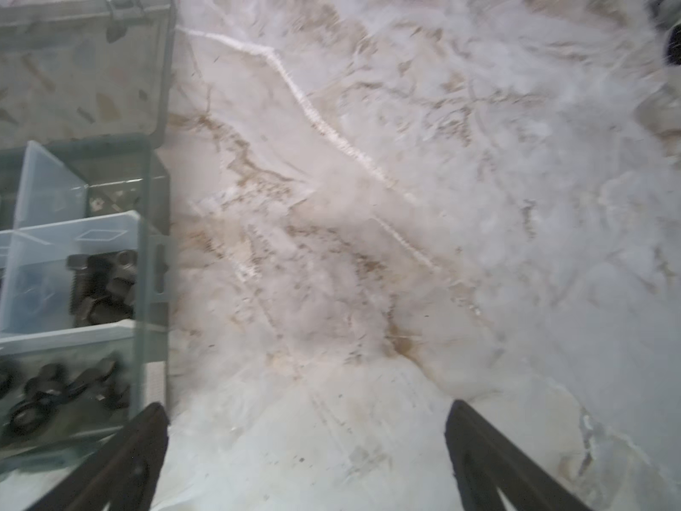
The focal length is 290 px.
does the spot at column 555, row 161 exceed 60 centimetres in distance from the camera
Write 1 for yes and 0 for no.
0

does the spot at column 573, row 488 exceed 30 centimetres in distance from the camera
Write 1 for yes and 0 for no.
0

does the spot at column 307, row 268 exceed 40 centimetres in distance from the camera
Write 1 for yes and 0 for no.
0

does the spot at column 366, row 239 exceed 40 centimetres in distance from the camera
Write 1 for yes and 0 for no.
0

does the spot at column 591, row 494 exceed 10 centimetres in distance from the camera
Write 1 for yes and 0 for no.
1

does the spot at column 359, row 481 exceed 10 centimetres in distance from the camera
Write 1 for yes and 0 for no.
1

